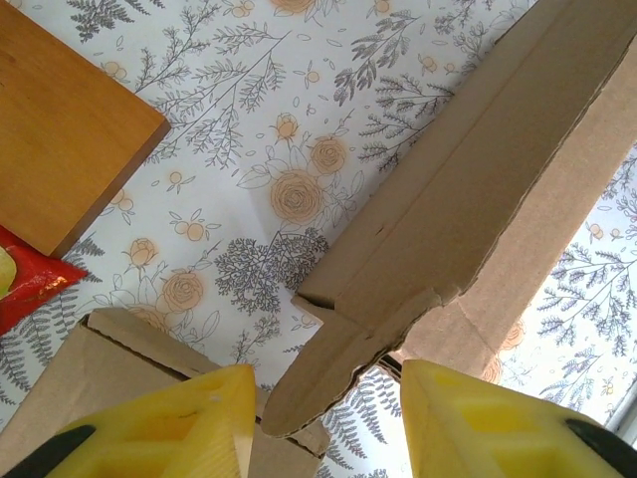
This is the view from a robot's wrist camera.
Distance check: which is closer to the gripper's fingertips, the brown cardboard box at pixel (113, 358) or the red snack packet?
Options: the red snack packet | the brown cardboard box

the brown cardboard box

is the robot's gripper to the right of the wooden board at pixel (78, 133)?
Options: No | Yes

Yes

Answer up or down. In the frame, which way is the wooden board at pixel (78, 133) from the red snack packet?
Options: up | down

up

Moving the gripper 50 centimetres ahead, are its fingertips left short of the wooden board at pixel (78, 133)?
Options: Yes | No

No

